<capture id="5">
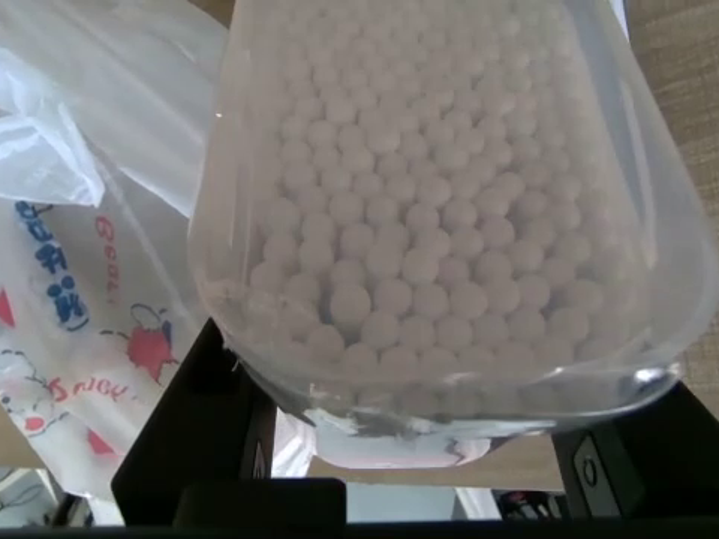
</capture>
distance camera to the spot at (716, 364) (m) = 0.19
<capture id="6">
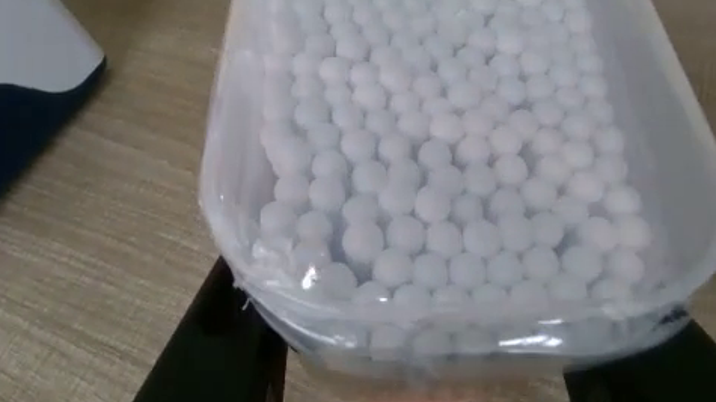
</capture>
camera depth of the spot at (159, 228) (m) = 0.17
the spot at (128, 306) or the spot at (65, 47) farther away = spot at (65, 47)
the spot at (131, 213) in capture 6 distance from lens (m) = 0.17
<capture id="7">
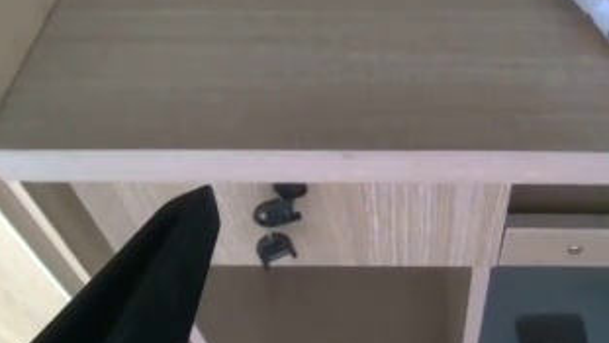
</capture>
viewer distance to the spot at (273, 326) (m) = 0.91
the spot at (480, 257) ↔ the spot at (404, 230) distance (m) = 0.07
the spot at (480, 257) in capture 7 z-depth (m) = 0.46
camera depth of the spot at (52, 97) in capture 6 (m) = 0.19
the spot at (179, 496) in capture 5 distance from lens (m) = 0.07
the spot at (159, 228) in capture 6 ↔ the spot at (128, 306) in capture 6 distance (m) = 0.03
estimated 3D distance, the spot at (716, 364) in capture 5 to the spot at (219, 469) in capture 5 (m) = 0.20
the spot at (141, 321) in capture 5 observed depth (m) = 0.32
